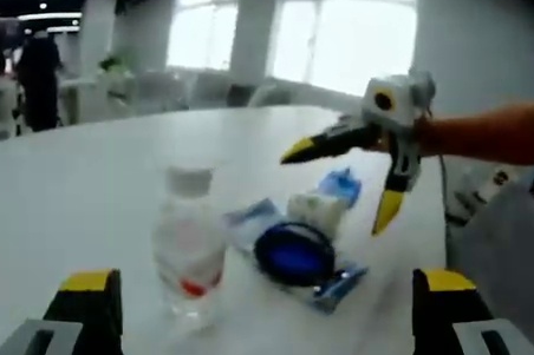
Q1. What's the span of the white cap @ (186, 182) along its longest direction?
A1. 32 millimetres

